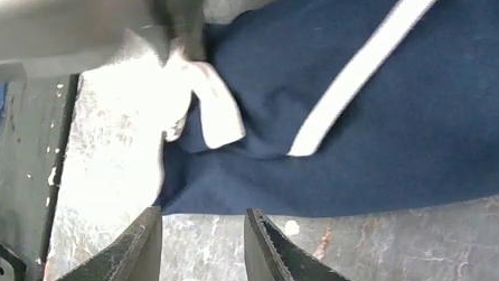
fingertip plane to the cloth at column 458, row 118 (centimeters) = 3
sideways alignment to the cloth (centimeters) = right 9
